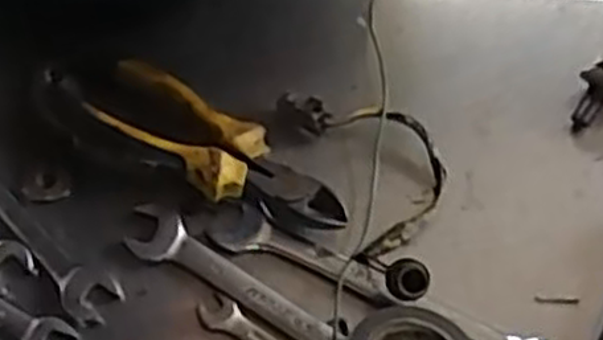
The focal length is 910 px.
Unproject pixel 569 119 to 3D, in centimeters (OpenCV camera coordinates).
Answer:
(13.7, -2.6, 48.0)

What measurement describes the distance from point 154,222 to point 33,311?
0.070 m

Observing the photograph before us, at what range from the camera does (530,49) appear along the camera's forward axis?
1.631ft

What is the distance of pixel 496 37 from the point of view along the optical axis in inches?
19.75

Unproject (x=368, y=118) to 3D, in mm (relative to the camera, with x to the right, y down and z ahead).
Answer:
(33, -26, 463)

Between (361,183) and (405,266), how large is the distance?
86 millimetres

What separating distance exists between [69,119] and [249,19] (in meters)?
0.115

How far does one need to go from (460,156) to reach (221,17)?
0.495 feet

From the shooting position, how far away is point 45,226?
1.437 feet

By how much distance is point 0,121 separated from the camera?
1.504 feet

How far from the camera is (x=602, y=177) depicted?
46.7cm

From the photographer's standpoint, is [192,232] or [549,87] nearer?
[192,232]

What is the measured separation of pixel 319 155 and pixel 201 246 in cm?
8.1

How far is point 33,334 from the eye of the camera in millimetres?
413

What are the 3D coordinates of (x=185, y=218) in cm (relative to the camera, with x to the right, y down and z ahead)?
(-5.6, 2.4, 44.1)

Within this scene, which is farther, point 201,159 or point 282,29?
point 282,29

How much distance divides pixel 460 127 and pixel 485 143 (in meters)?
0.015

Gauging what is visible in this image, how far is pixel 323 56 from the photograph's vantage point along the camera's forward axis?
19.57 inches

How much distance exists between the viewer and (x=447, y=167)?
462 millimetres

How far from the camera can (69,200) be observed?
0.444 metres

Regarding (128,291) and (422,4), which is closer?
(128,291)
